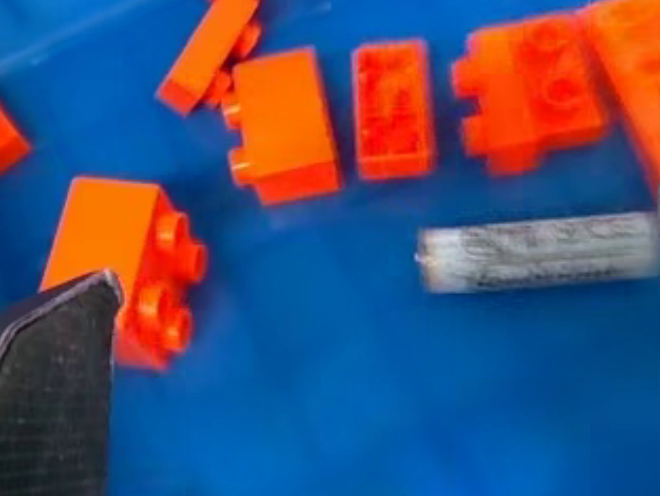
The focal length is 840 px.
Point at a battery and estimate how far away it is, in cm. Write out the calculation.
Location: (623, 245)
Edges: (538, 220), (543, 285)
Size in the image = sqrt((543 - 538)^2 + (285 - 220)^2) = 65 px
True size: about 1.3 cm
Distance from the camera = focal length * true size / size in the image = 840 * 1.3 / 65 = 16.8 cm
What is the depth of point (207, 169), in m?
0.195
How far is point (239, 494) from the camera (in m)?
0.161
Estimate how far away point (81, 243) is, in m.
0.161
